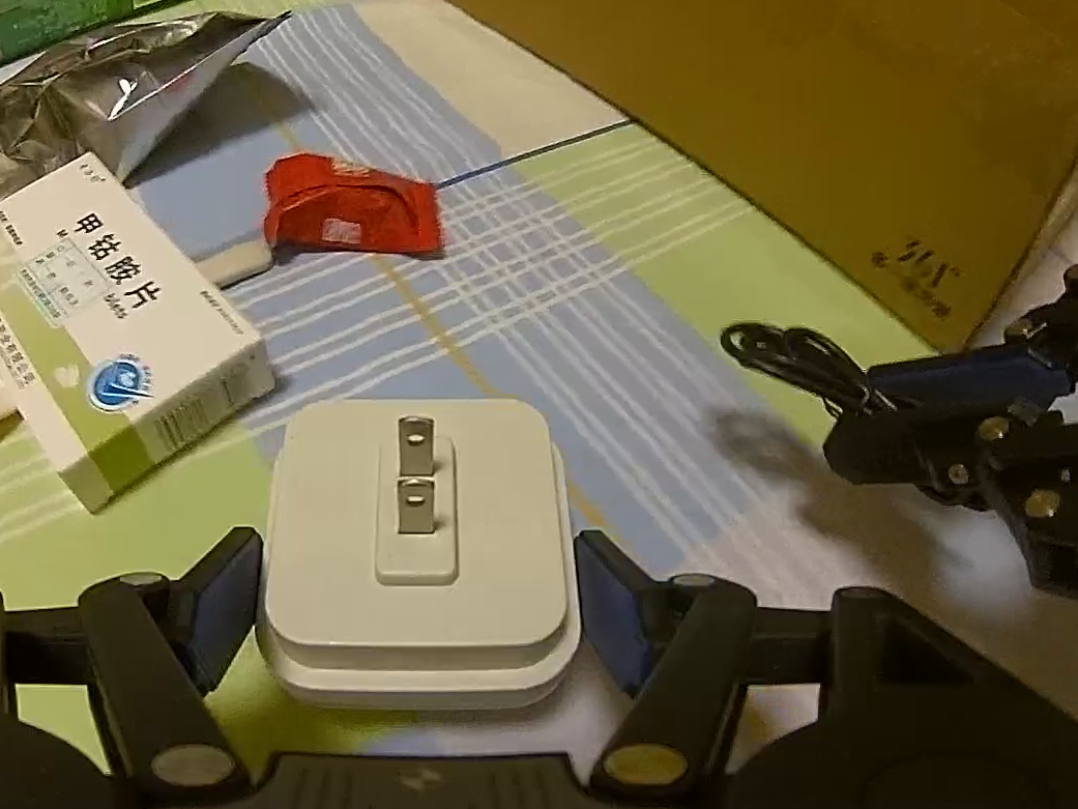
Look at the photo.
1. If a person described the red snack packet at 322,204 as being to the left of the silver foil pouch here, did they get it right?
no
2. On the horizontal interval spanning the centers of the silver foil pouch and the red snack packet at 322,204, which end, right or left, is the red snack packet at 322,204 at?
right
